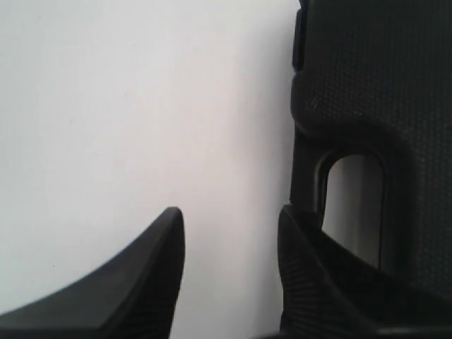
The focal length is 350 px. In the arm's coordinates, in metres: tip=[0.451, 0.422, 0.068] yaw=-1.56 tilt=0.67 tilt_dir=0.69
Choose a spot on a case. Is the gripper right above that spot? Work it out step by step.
Case: pixel (373, 85)
Going straight down, the gripper lands at: (290, 236)
Error right in the picture ≈ 0.048 m
Error up in the picture ≈ 0.062 m
Picture right, in the arm's axes = (cos(yaw), sin(yaw)) = (cos(-1.56), sin(-1.56)) = (0.011, -1.000)
Picture up, in the arm's axes = (-sin(yaw), cos(yaw)) = (1.000, 0.011)
Move = error right · picture right + error up · picture up = 0.048 · (0.011, -1.000) + 0.062 · (1.000, 0.011) = (0.063, -0.047) m
Target = tip + move = (0.451, 0.422) + (0.063, -0.047) = (0.514, 0.375) m
Length of the move = √(0.063² + (-0.047)²) = 0.079 m
Lined up (within 0.02 m)? 0.079 ≥ 0.02, so no
